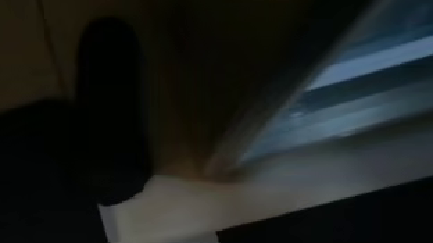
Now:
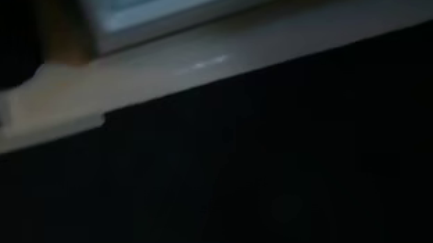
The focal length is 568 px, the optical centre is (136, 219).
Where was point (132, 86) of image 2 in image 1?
[248, 204]
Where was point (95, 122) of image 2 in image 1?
[208, 241]
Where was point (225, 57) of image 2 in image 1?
[348, 175]
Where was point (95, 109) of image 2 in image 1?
[208, 226]
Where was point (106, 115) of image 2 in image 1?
[219, 233]
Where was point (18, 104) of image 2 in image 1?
[126, 219]
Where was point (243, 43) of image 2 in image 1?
[367, 160]
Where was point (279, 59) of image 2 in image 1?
[406, 178]
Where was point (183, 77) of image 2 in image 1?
[303, 195]
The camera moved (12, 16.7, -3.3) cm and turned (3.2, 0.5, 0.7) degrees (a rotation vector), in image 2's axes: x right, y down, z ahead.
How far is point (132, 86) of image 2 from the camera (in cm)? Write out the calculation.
Same point in image 1: (248, 204)
Lens distortion: small
Without the rotation = (248, 204) rotated by (-3.2, -0.5, -0.7) degrees = (243, 234)
Shift in y = 234 − 86 = 148 px
Pixels from centre = 234 − 219 = 15 px
Depth = (focal length × move down − pixels from centre × move ahead) / shift = (568 × 16.7 − 15 × (-3.3)) / 148 = (9485.6 − (-49.5)) / 148 = 9535.1 / 148 = 64.4 cm
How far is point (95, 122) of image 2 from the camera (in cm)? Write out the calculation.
Same point in image 1: (208, 241)
Lens distortion: small
Without the rotation = (208, 241) rotated by (-3.2, -0.5, -0.7) degrees = (204, 272)
Shift in y = 272 − 122 = 150 px
Pixels from centre = 272 − 219 = 53 px
Depth = (focal length × move down − pixels from centre × move ahead) / shift = (568 × 16.7 − 53 × (-3.3)) / 150 = (9485.6 − (-174.9)) / 150 = 9660.5 / 150 = 64.4 cm
